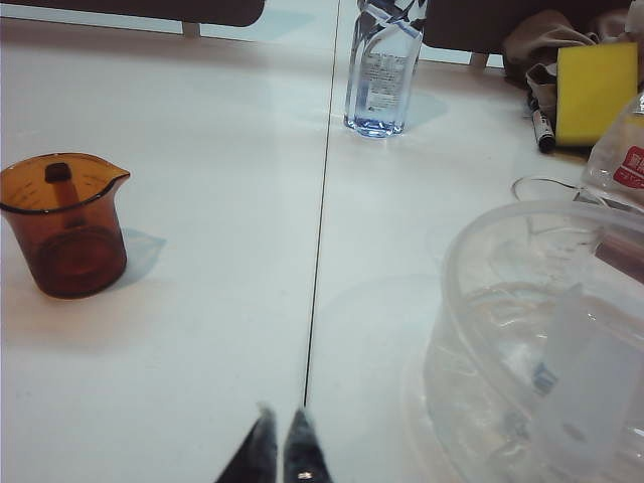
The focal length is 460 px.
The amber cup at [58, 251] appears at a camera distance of 23.5 centimetres.
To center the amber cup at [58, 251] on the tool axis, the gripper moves 13.1 centimetres left and 4.6 centimetres down.
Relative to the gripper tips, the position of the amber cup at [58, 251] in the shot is higher.
